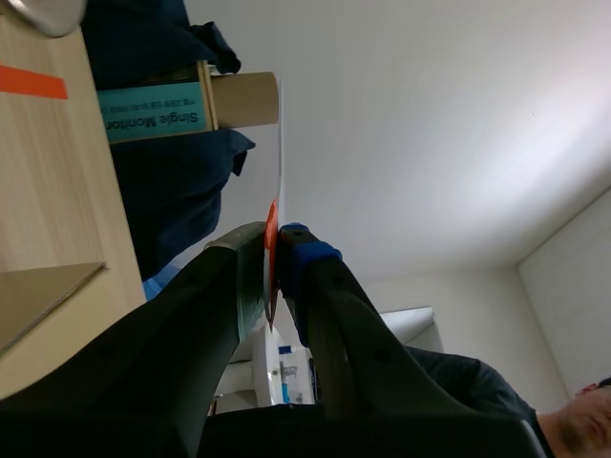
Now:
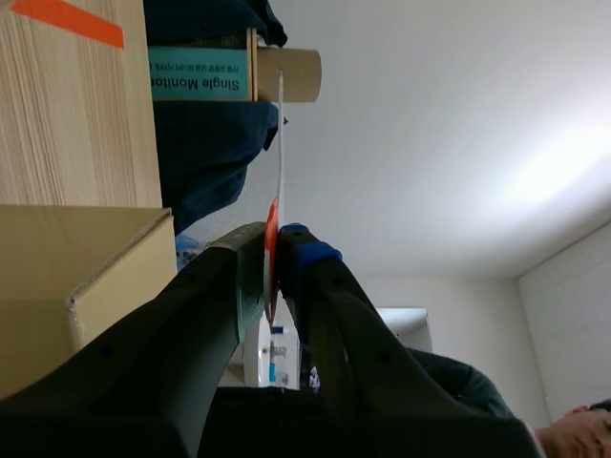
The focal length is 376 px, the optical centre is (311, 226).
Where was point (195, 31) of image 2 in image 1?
[144, 70]
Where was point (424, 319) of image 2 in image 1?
[431, 318]
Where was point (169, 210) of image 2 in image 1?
[104, 264]
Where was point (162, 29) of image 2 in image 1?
[111, 72]
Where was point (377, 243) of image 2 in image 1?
[372, 249]
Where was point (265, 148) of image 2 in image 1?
[237, 173]
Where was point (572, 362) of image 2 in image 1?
[584, 341]
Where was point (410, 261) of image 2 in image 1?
[408, 262]
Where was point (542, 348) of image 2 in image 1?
[553, 331]
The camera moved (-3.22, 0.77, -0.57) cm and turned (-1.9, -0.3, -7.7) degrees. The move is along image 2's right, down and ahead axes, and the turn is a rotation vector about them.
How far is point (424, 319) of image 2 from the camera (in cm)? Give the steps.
Match in image 1: (431, 318)
Lens distortion: small
Without the rotation = (431, 318) rotated by (1.9, 0.3, 7.7) degrees = (420, 320)
Shift in x = 420 - 424 = -4 px, too small to triangulate
Estimated depth ≈ 247.8 cm
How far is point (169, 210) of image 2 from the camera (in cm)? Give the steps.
Match in image 1: (104, 264)
Lens distortion: small
Without the rotation = (104, 264) rotated by (1.9, 0.3, 7.7) degrees = (105, 224)
Shift in x = 105 - 169 = -64 px
Pixels from centre = 105 - 311 = -206 px
Depth = (focal length · move right - pixels from centre · move ahead) / shift = (376 · (-3.22) - (-206) · (-0.57)) / (-64) = (-1210.72 - 117.42) / (-64) = -1328.14 / (-64) = 20.8 cm
